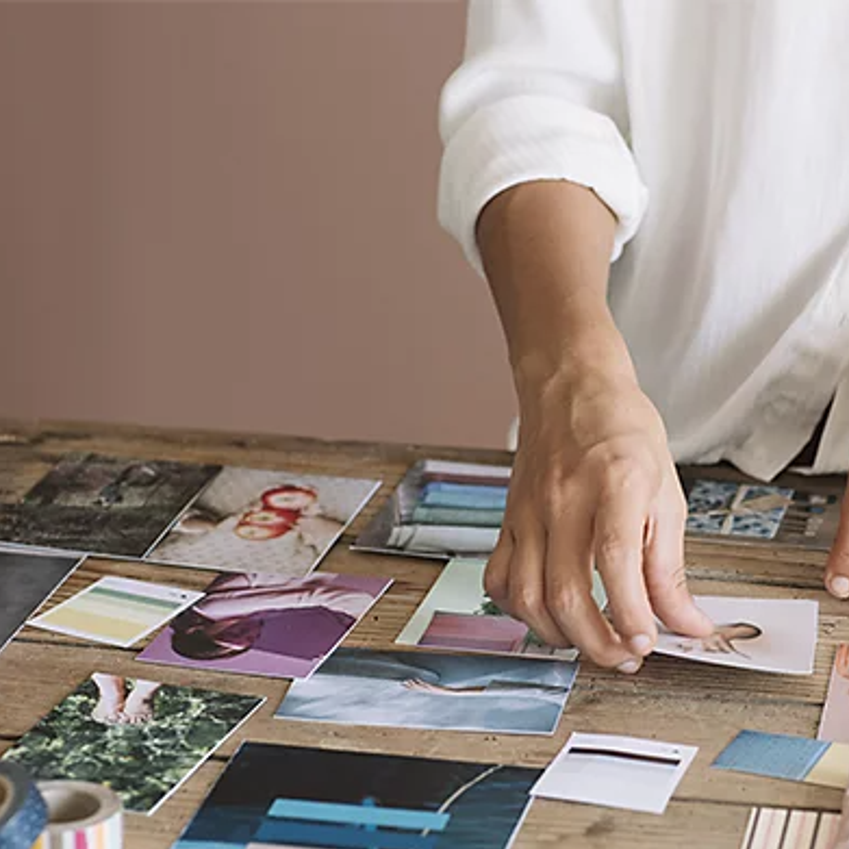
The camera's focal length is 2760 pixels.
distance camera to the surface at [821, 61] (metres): 1.5
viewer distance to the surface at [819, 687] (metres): 1.3
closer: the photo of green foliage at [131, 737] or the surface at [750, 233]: photo of green foliage at [131, 737]
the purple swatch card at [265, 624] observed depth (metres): 1.3
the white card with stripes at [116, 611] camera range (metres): 1.3
